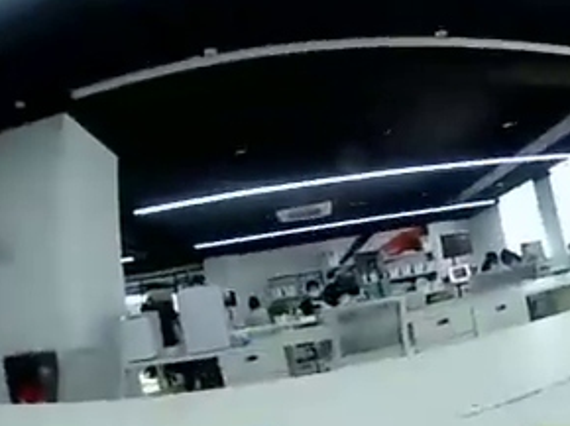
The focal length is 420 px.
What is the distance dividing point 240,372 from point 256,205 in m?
3.009

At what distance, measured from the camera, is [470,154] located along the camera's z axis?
4.903 meters

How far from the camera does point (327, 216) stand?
518.0 cm

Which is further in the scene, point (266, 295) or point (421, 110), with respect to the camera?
point (266, 295)

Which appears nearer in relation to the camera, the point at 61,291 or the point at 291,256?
the point at 61,291

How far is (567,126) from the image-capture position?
4211mm

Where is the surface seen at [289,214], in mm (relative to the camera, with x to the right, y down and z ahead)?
(60, 24, 5208)

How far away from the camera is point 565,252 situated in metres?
4.601

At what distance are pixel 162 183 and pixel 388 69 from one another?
271.4 centimetres

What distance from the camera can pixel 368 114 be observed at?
12.484ft

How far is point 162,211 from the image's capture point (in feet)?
16.646

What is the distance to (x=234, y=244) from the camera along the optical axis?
17.806 feet

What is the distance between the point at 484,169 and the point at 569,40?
242.6 cm

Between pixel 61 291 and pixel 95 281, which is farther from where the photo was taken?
pixel 95 281

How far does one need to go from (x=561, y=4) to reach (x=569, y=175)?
3334 mm

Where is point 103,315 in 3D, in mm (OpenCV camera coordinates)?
(-1455, 734, 2950)

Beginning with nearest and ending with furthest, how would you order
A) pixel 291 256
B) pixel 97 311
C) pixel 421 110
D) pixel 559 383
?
pixel 559 383
pixel 97 311
pixel 421 110
pixel 291 256

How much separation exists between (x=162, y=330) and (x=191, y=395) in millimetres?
1830

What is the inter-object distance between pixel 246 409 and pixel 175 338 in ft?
6.803

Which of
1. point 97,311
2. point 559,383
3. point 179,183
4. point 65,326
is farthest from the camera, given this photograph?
point 179,183

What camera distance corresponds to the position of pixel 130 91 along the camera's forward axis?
2970 millimetres

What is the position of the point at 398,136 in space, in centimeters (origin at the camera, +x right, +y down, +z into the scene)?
(118.4, -83.5, 429.1)

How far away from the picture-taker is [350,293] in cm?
512.8
